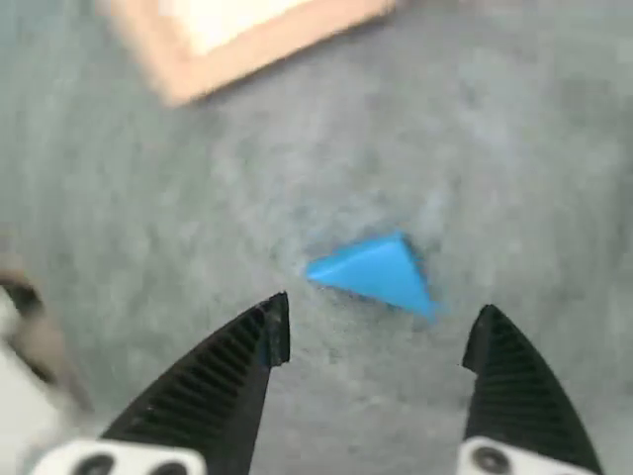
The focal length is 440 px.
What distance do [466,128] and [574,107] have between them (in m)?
0.029

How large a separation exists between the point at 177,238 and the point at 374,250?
2.67 inches

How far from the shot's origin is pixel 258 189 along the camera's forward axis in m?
0.144

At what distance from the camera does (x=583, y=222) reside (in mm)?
140

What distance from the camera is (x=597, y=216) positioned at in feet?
0.454

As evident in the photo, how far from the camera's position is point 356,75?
12.5cm

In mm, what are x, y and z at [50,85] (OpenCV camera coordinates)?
(-82, -45, 133)

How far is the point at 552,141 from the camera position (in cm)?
12.9

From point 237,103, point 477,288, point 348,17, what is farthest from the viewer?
point 477,288

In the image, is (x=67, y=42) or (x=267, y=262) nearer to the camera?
(x=67, y=42)

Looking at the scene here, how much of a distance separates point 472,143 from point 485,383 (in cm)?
7.0

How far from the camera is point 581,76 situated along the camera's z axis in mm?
121

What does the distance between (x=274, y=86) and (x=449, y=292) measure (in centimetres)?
9.0

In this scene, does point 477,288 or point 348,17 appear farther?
point 477,288

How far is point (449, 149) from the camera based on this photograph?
13.3cm

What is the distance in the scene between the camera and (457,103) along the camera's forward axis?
12.7 centimetres

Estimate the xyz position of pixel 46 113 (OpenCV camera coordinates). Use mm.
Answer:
(-86, -38, 137)
